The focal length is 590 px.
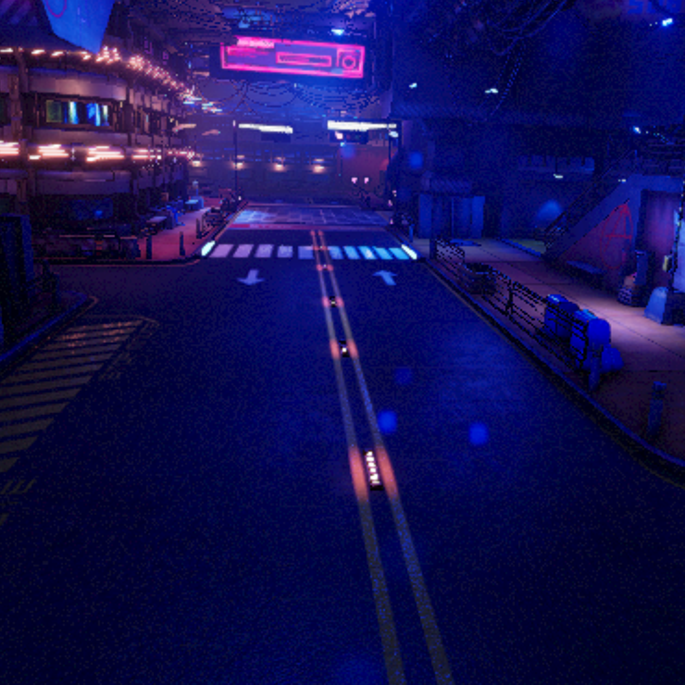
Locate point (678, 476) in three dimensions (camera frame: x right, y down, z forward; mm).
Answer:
(5774, 2248, 9921)

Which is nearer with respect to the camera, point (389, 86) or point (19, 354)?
point (19, 354)

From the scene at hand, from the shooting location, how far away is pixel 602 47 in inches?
1314

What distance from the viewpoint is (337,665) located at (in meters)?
6.58

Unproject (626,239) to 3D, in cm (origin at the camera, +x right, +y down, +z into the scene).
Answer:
(1091, -398, 2133)

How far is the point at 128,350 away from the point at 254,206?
39680 mm

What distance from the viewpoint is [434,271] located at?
86.9ft

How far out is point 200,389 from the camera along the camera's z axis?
13.4 m

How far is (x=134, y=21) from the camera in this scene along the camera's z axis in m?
32.9

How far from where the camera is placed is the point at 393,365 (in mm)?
14922

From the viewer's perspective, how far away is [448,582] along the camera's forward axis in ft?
25.2

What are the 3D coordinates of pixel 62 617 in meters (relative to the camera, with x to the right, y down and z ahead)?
(-3.02, 2.95, 7.32)

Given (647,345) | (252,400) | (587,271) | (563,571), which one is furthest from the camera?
(587,271)

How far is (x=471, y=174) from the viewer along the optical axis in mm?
35810

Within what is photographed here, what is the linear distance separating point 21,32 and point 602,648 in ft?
55.0

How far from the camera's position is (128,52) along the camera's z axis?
95.4 ft

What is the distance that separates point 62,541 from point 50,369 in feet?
22.7

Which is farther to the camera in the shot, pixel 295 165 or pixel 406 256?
pixel 295 165

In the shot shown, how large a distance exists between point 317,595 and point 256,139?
72.6 m

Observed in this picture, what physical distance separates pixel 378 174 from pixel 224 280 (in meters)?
56.3

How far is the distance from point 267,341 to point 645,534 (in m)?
10.7

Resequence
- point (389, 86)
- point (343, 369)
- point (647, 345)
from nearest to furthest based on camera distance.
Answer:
point (343, 369)
point (647, 345)
point (389, 86)

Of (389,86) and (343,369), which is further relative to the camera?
(389,86)
